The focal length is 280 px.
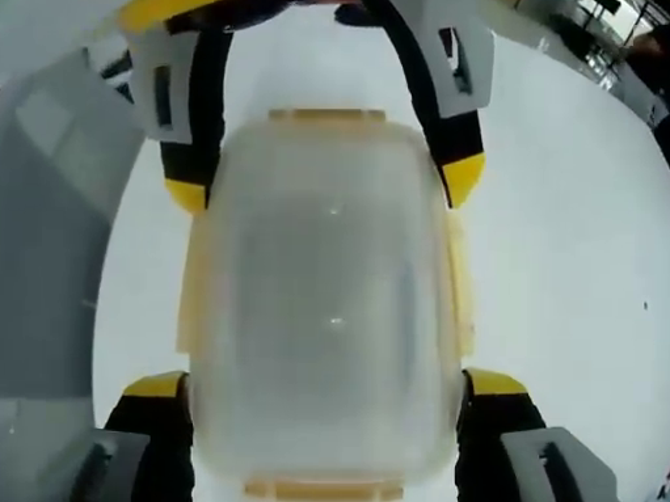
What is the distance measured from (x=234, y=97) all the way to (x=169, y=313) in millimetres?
210

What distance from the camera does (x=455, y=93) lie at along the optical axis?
2.98 inches

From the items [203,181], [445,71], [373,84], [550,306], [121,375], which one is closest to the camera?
[445,71]

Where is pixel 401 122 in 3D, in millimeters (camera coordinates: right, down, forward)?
(62, -117, 229)

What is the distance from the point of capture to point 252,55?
0.262 m

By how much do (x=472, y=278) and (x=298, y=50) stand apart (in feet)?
1.005

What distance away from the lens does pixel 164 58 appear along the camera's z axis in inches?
2.47

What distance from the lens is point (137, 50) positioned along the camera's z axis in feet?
0.187

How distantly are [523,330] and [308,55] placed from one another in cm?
34.8

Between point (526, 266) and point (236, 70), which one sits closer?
point (526, 266)

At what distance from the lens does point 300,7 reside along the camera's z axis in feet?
1.048

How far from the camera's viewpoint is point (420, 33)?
0.058 m

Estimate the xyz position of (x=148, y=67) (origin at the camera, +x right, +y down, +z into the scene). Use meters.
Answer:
(-0.065, -0.064, 0.065)

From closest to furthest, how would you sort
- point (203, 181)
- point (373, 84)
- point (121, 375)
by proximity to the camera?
1. point (203, 181)
2. point (121, 375)
3. point (373, 84)

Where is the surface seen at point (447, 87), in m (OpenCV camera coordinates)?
(0.037, -0.053, 0.074)

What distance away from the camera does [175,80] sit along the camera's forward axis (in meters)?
0.072

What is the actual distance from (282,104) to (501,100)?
0.852 ft

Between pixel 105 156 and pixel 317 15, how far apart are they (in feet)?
1.158

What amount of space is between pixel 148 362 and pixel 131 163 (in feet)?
0.644

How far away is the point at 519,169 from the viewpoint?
0.222 metres

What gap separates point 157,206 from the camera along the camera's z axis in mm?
192

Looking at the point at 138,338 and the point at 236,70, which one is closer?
the point at 138,338

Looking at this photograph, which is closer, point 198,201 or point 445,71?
point 445,71
